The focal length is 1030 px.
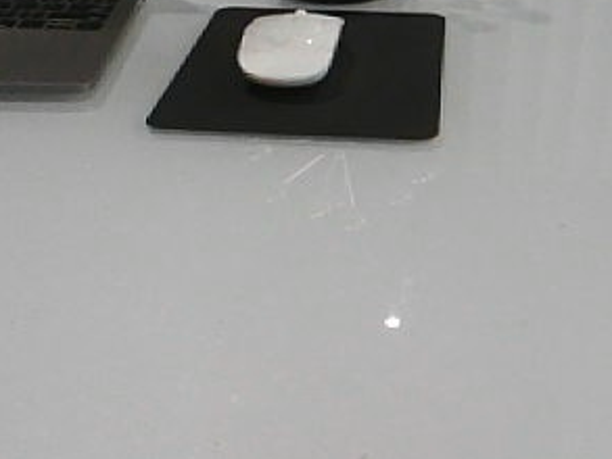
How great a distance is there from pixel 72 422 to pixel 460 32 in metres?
0.44

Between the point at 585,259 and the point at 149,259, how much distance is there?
194mm

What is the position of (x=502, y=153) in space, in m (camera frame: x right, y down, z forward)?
(0.104, -0.040, 0.548)

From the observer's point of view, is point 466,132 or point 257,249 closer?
point 257,249

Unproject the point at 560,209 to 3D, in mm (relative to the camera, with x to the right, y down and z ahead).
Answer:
(122, -9, 493)

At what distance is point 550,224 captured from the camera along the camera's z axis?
1.579 ft

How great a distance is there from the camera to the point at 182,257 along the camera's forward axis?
0.46 meters

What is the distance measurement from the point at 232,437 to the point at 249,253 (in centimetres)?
12.3

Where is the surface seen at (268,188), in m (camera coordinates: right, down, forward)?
(-0.019, -0.020, 0.515)

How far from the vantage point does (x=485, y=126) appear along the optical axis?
1.891 ft

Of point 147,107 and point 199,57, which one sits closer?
point 147,107

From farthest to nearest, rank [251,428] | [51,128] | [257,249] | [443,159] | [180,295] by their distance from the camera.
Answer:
[51,128], [443,159], [257,249], [180,295], [251,428]

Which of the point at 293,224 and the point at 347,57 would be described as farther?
the point at 347,57

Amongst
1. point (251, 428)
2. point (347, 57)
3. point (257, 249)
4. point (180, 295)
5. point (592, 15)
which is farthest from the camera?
point (592, 15)

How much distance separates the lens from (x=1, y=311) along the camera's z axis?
42.5 cm

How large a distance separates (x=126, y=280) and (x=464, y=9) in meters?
0.40

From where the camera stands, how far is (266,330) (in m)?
0.41

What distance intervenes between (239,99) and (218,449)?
30.0 centimetres

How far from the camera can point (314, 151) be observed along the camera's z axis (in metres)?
0.55

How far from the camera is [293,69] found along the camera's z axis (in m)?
0.61

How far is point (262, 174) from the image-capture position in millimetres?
529

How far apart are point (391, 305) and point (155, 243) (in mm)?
117

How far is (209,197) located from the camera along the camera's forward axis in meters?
0.51
